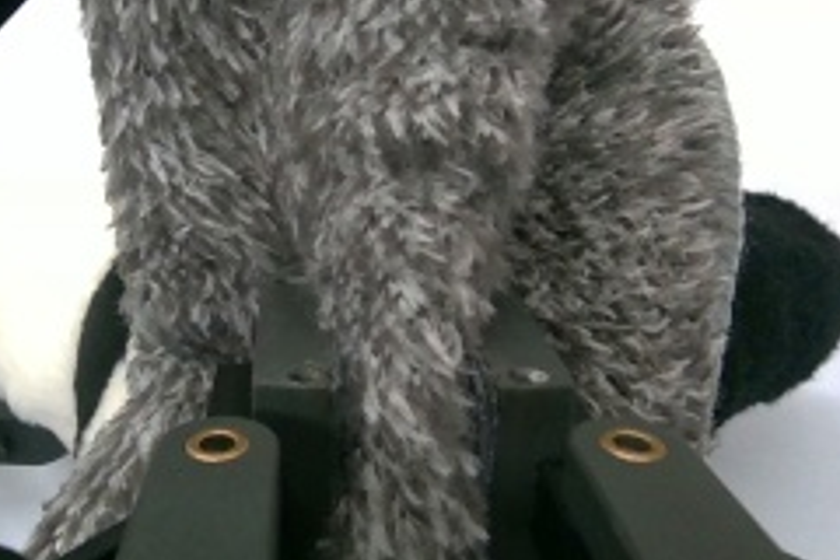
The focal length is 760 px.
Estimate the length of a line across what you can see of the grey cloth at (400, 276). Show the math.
True size: about 8.1 cm
Opposite edges: (121, 262), (733, 293)
Size in the image = sqrt((733 - 121)^2 + (293 - 262)^2) = 613 px
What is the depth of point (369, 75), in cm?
8.5
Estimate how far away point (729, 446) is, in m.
0.207
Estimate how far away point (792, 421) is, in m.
0.204
